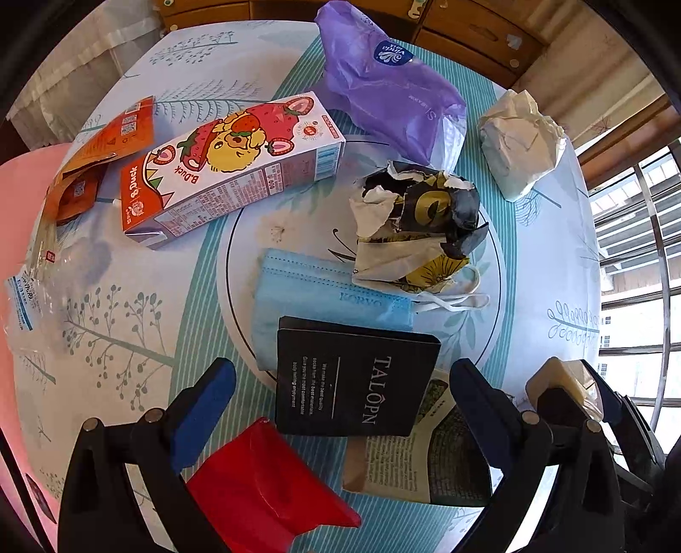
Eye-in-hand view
The spot at pixel (x=329, y=428) — depth?
1) 11.8 cm 2) 25.9 cm 3) 5.4 cm
1)
The spot at pixel (x=437, y=349) — depth?
1) 19.3 cm 2) 10.5 cm 3) 5.7 cm 4) 35.4 cm
2)
The spot at pixel (x=329, y=133) — depth?
1) 12.8 cm 2) 8.0 cm
1)
The spot at pixel (x=493, y=108) — depth?
1) 14.6 cm 2) 7.4 cm
1)
The spot at pixel (x=433, y=103) — depth?
1) 19.7 cm 2) 4.1 cm 3) 11.7 cm 4) 6.9 cm
3)
